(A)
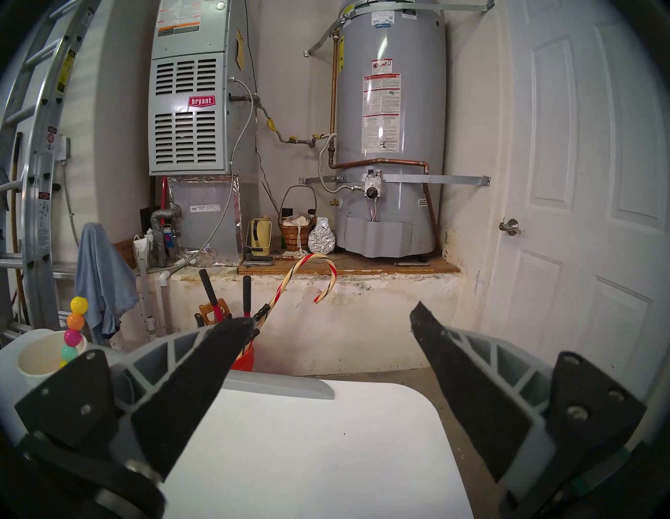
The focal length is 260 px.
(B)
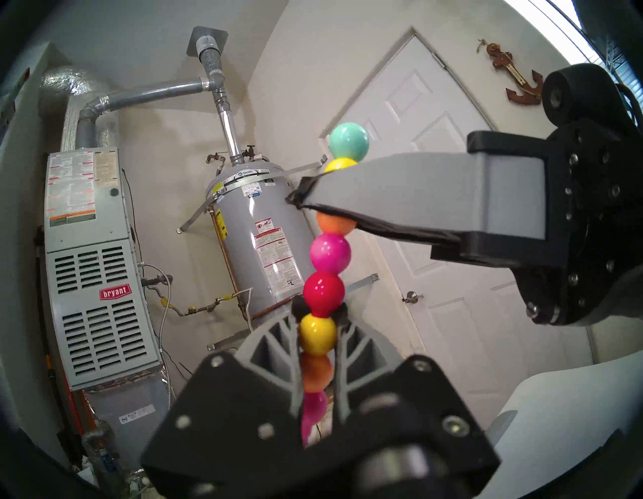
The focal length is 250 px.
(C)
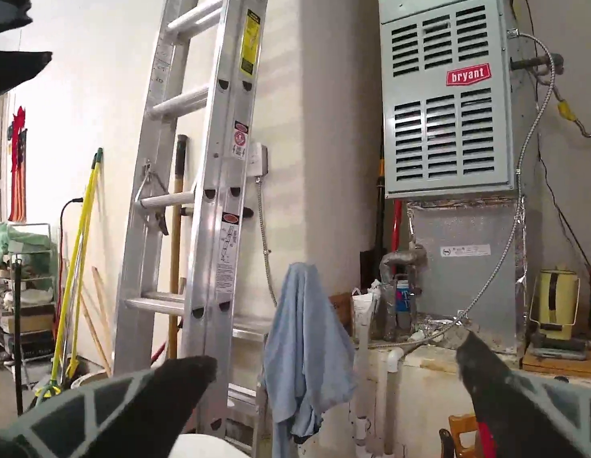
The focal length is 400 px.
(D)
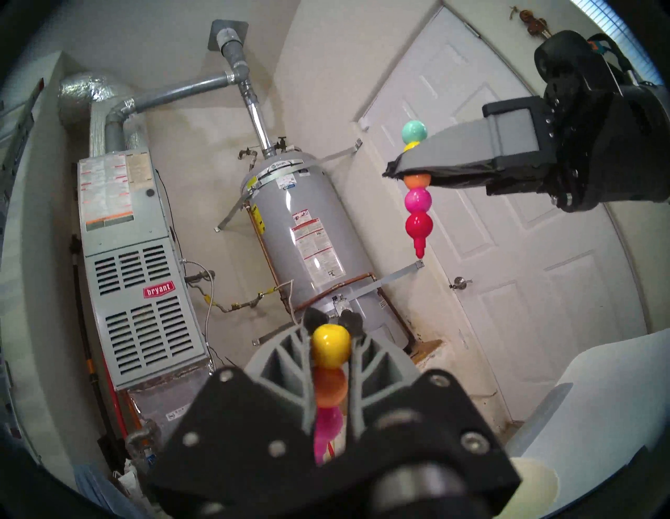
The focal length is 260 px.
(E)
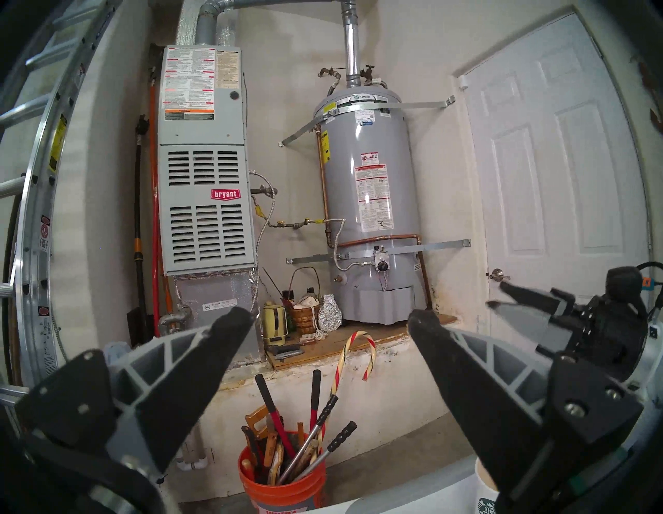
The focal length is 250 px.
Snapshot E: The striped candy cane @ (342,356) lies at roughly 100.2 centimetres from the camera.
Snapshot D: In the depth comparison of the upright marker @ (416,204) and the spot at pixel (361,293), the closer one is the upright marker @ (416,204).
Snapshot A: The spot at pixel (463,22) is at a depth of 109.7 centimetres.
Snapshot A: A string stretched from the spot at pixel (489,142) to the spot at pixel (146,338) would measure 190.8 centimetres.
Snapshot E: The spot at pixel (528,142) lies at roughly 104.5 centimetres from the camera.
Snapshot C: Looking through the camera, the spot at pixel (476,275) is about 112.0 centimetres away.
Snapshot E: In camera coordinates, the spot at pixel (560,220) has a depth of 96.6 centimetres.
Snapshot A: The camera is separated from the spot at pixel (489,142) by 105.2 centimetres.
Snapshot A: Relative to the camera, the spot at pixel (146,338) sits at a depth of 118.6 centimetres.
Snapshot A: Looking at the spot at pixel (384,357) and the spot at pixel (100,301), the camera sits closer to the spot at pixel (100,301).
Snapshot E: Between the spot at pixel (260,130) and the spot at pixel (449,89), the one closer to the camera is the spot at pixel (449,89).
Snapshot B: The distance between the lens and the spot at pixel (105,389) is 77.9 centimetres.
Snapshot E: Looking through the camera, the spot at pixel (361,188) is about 144.8 centimetres away.
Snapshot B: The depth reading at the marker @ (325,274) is 10.1 centimetres.
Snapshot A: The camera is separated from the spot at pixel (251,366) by 101.5 centimetres.
